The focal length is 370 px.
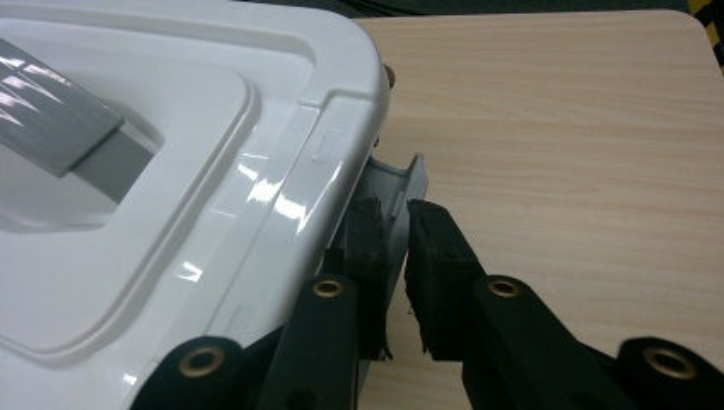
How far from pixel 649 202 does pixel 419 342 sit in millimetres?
158

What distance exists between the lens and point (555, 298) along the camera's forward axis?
0.199 m

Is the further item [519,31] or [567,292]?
[519,31]

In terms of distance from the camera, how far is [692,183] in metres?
0.217

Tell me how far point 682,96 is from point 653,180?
2.97 inches

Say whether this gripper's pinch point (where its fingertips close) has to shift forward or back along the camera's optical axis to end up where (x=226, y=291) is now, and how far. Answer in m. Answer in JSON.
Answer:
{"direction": "back", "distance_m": 0.028}

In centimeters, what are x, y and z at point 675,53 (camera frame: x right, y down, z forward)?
(22.9, -11.1, 26.7)

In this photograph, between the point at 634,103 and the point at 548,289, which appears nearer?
the point at 548,289

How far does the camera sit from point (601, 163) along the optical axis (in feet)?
0.765

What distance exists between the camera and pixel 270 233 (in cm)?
9.0

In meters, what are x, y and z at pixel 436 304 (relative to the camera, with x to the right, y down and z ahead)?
(0.015, 0.020, 0.076)

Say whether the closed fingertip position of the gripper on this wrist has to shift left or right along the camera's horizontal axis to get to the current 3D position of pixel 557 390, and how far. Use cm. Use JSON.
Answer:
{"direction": "right", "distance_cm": 1.7}

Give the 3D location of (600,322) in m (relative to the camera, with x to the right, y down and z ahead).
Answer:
(0.124, 0.060, 0.190)

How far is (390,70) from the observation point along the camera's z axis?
0.302 m

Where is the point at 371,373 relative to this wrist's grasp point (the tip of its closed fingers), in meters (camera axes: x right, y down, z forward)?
(-0.003, 0.080, 0.083)

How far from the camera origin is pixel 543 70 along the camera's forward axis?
0.279 meters

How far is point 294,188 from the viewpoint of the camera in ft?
0.311

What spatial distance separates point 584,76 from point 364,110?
0.799 ft

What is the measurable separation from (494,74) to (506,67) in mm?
12

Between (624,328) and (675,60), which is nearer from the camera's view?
(624,328)

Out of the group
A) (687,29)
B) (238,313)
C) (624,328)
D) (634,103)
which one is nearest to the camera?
(238,313)

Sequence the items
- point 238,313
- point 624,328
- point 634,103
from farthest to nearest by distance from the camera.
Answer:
point 634,103 > point 624,328 > point 238,313

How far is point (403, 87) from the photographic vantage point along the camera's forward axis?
292mm

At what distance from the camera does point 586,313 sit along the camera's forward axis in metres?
0.193

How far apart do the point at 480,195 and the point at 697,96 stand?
0.164m

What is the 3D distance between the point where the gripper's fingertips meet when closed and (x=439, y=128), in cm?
17.4

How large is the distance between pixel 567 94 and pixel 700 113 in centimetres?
7.9
